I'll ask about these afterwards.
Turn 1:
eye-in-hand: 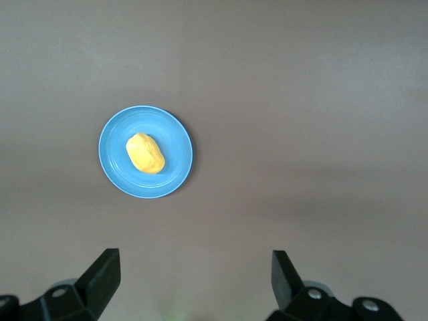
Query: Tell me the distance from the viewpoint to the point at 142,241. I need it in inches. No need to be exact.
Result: 24 inches
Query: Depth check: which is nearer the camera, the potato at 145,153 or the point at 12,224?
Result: the potato at 145,153
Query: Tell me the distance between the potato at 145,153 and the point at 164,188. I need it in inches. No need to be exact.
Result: 4 inches
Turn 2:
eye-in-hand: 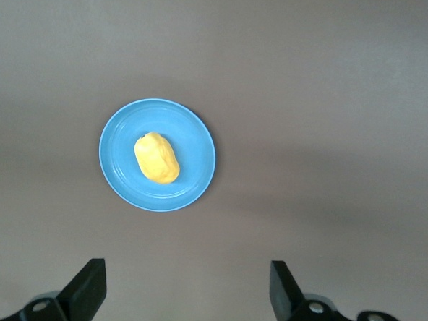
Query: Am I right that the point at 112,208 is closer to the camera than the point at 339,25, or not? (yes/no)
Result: no
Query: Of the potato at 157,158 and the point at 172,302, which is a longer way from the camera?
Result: the point at 172,302
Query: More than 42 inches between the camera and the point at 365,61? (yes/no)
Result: no
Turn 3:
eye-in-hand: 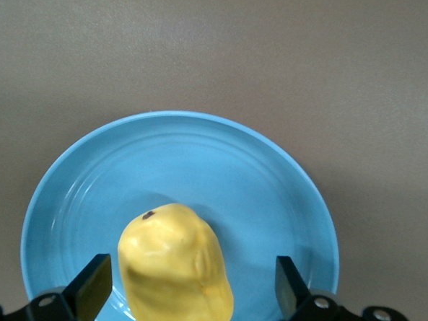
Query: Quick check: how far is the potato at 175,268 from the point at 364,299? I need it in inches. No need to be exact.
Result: 6 inches
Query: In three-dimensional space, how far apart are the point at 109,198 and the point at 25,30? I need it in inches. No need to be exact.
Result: 5 inches
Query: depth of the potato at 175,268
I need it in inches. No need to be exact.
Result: 6 inches
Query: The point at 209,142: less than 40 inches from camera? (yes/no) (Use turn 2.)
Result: yes
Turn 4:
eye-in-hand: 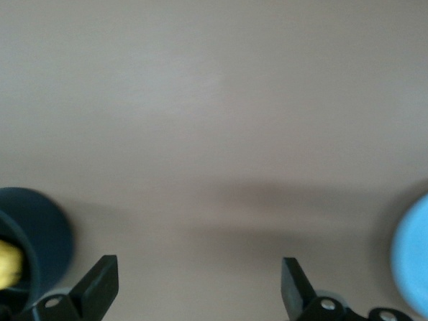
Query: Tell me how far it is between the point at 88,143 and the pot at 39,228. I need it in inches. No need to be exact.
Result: 5 inches
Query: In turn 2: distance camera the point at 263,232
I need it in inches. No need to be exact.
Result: 21 inches
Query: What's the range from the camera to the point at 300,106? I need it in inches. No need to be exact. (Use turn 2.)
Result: 18 inches
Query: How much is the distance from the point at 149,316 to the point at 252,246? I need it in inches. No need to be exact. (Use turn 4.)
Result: 7 inches
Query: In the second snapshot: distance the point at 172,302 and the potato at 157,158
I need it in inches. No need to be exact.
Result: 13 inches
